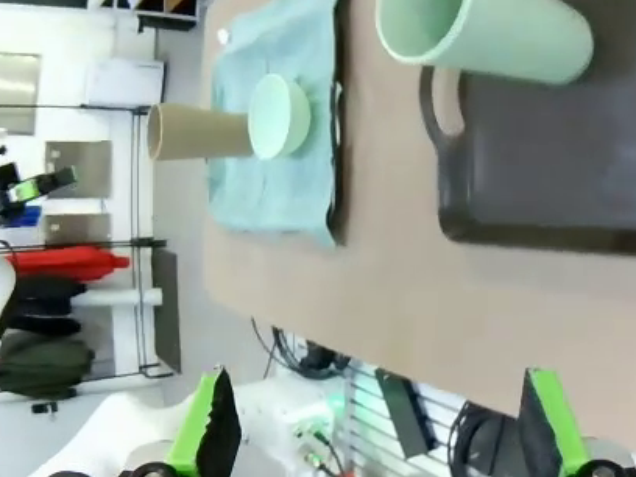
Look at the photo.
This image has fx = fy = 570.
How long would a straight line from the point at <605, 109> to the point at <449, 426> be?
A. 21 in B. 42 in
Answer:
A
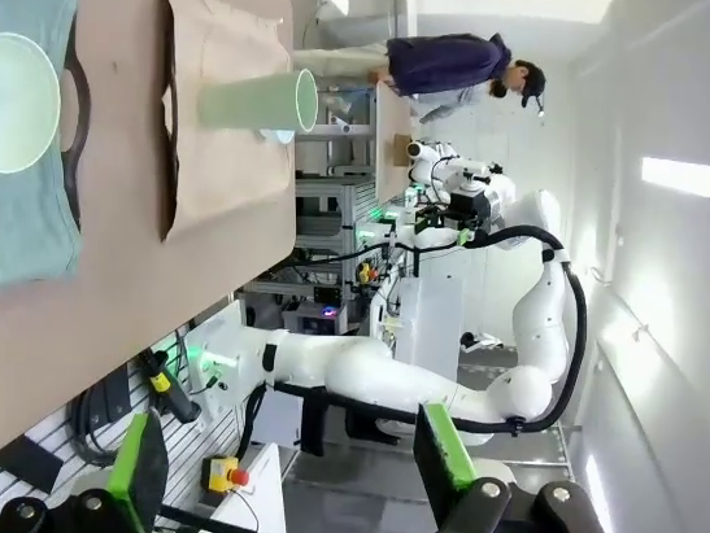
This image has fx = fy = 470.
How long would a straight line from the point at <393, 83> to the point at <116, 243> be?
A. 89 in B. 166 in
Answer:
A
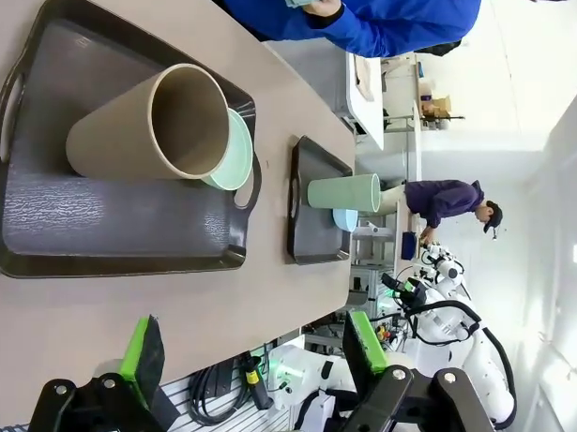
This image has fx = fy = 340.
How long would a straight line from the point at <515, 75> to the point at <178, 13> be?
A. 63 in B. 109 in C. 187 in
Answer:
C
